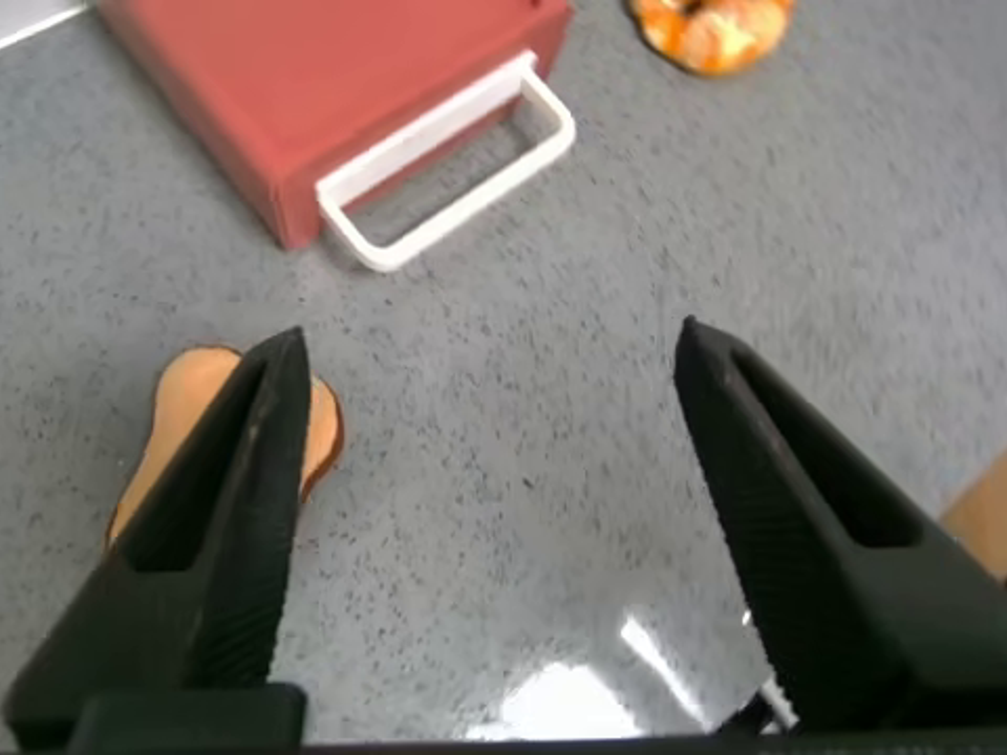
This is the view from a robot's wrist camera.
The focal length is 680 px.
To grasp the white handle, what opening width is needed? 5.8 cm
What distance separates the tan bread slice from the camera? 34.2 cm
